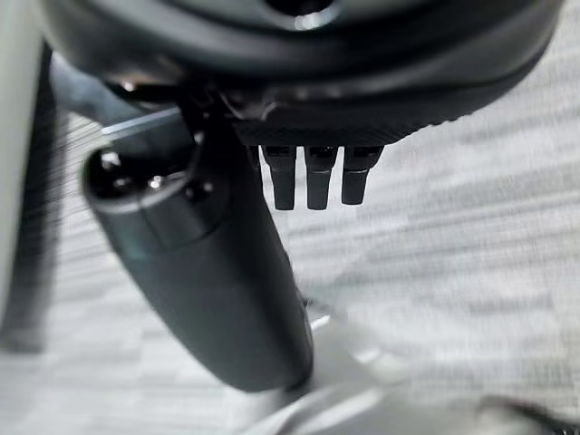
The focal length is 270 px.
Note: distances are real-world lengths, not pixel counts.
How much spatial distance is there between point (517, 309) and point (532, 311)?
22 millimetres

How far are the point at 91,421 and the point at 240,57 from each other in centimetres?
128.0

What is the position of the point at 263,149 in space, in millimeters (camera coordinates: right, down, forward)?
(-11, -31, 110)

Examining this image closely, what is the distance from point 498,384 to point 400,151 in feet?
1.640

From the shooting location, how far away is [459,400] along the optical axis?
52.2cm

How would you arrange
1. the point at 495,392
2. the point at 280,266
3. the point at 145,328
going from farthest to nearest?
the point at 145,328
the point at 495,392
the point at 280,266

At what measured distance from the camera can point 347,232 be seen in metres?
0.656

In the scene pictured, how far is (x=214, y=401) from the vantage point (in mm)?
745

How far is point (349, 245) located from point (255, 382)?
586 millimetres

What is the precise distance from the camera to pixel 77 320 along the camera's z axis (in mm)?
1010

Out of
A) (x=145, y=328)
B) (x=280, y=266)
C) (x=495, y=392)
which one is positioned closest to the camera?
(x=280, y=266)

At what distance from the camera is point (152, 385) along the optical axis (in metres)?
0.835

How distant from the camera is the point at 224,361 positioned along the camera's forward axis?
0.244ft

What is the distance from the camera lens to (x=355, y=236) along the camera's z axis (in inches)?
25.44

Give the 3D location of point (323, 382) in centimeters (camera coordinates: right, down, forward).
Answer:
(2.3, 10.7, 18.9)

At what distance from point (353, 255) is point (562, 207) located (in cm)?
39.5

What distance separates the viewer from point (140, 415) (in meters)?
0.835

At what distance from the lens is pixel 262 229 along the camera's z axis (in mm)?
64

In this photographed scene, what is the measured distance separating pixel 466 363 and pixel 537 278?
0.679 ft

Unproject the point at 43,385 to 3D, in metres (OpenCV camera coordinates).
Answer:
(-0.940, 0.606, 1.031)

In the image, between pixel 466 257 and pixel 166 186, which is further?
pixel 466 257

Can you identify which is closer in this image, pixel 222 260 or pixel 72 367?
pixel 222 260

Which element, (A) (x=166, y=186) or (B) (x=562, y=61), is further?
(B) (x=562, y=61)
